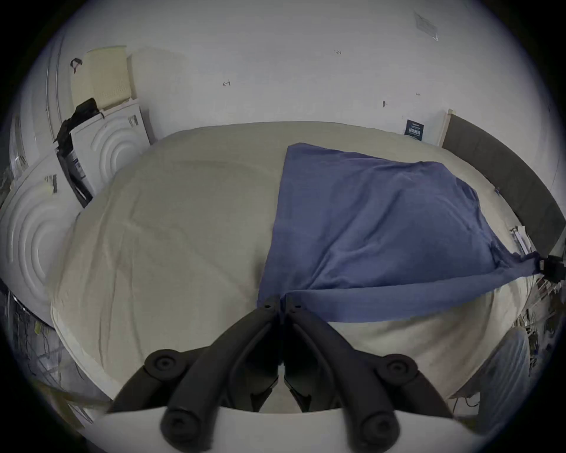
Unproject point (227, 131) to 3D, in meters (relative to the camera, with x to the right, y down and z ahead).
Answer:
(-0.266, -0.458, 0.686)

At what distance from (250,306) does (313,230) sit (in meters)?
0.128

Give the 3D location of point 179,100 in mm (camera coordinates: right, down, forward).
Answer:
(-664, -811, 725)

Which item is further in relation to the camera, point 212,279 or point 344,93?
point 344,93

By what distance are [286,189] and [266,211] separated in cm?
6.0

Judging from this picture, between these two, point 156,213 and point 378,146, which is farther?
point 378,146

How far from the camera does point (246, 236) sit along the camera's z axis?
0.771 feet

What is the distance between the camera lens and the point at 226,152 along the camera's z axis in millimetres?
460

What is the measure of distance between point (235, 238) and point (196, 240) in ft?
0.205

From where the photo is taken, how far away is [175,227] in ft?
0.812

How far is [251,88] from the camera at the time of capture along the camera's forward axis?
2.414 feet

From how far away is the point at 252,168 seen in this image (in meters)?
0.372

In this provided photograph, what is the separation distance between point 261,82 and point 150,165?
0.737m

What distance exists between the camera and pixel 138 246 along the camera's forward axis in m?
0.221

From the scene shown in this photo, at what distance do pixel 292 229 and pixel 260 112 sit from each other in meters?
0.933

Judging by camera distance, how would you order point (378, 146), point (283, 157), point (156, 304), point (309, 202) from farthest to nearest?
point (378, 146) > point (283, 157) > point (309, 202) > point (156, 304)

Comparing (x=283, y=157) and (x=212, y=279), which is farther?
(x=283, y=157)

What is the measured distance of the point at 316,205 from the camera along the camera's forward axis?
0.858 feet

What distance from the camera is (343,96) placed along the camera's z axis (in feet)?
2.472

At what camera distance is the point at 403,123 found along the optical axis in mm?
819

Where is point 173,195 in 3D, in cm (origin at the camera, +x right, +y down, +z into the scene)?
(-24.1, -6.8, 31.0)

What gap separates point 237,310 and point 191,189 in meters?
0.276

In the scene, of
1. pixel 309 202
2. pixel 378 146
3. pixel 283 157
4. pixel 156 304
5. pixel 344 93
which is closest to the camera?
pixel 156 304
